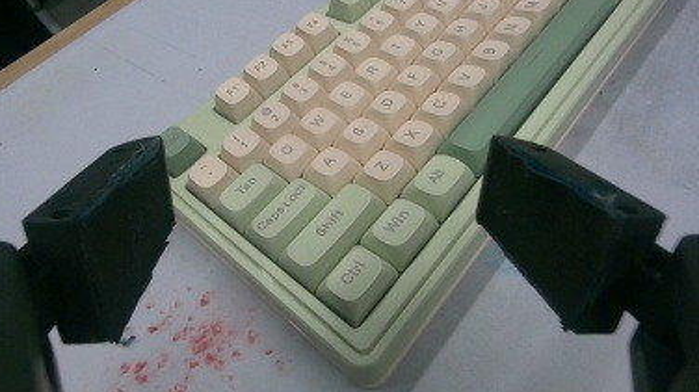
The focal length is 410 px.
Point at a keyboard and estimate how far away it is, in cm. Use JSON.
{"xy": [450, 52], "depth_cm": 17.8}
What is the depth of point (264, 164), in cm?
16.9
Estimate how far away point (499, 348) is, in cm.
13.1
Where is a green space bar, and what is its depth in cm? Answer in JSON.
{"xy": [508, 103], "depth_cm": 15.6}
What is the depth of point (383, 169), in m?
0.15
